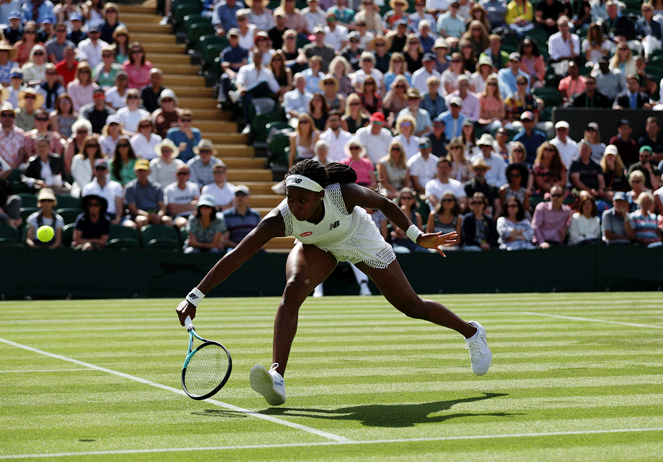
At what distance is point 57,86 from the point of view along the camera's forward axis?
16.8 meters

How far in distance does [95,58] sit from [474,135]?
7409mm

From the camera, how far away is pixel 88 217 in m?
14.6

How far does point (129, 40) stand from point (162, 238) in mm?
6912

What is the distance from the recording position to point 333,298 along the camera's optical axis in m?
15.1

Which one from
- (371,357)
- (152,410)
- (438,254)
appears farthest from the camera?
(438,254)

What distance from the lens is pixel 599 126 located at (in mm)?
19453

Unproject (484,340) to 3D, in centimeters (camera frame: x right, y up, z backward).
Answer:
(106, -76, -658)

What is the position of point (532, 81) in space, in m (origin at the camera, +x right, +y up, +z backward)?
(4.42, 3.28, -20.80)

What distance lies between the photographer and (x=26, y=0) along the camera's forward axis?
1883cm

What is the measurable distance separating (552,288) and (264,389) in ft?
39.2

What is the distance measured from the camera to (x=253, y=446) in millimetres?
4500

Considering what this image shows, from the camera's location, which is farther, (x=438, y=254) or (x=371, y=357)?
(x=438, y=254)

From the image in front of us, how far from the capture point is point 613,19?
2297 cm

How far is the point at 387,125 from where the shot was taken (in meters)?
18.2

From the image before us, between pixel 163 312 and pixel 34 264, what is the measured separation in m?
2.76

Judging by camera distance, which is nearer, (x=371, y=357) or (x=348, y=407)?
(x=348, y=407)

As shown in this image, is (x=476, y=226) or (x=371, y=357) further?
(x=476, y=226)

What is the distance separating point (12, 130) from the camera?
602 inches

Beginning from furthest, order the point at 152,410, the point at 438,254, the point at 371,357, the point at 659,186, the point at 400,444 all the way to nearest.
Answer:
the point at 659,186
the point at 438,254
the point at 371,357
the point at 152,410
the point at 400,444

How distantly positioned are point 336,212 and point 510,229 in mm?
10977

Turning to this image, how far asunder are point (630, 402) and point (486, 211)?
1088cm

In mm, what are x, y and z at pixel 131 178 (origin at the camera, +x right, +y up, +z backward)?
(-3330, 875, -15750)
